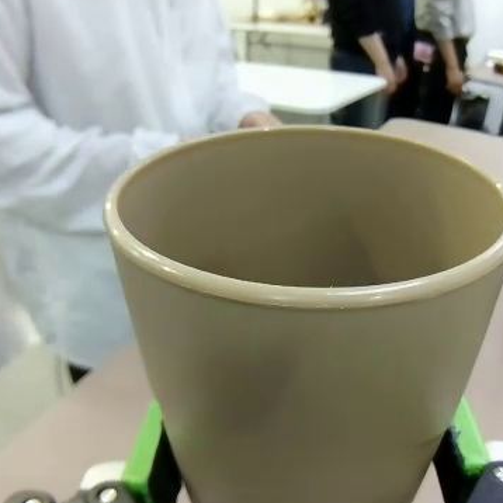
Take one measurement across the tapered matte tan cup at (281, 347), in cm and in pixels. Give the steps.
Actual size: about 5.7 cm
Opposite edges: (139, 347), (478, 347)
Size in pixels = 478 - 139 = 339 px
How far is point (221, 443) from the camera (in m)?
0.08
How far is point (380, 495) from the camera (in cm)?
9.0
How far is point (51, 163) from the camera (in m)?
0.53
